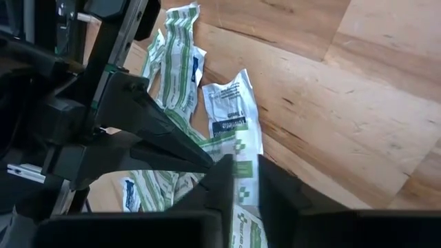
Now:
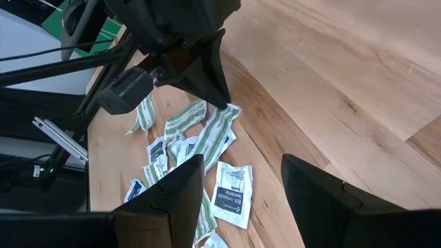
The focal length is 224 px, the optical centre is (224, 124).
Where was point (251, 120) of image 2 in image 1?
[220, 8]
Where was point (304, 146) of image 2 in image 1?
out of view
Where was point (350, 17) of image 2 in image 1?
out of view
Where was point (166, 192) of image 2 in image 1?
on the gripper
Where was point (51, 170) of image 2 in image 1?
hidden
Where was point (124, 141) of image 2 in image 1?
hidden
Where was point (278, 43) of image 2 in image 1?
out of view
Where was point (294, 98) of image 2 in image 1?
out of view
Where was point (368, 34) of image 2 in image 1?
out of view
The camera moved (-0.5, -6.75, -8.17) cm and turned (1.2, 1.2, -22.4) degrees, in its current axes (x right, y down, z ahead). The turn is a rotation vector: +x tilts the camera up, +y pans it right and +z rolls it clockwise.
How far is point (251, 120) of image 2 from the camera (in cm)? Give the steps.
Match in image 1: (220, 8)
Lens distortion: small
Corrected for the turn = (220, 8) rotated by (-1.2, -1.2, 22.4) degrees = (259, 20)
Disparity in y = 20 - 120 = -100 px
Pixels from centre = 20 - 124 = -104 px
Depth = (focal length * move down - pixels from centre * move ahead) / disparity = (224 * (-6.75) - (-104) * (-8.17)) / (-100) = (-1512 - 849.68) / (-100) = -2361.68 / (-100) = 23.6 cm
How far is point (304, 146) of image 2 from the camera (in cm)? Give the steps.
Match in image 1: out of view, so can't triangulate
Depth ~ 18.9 cm
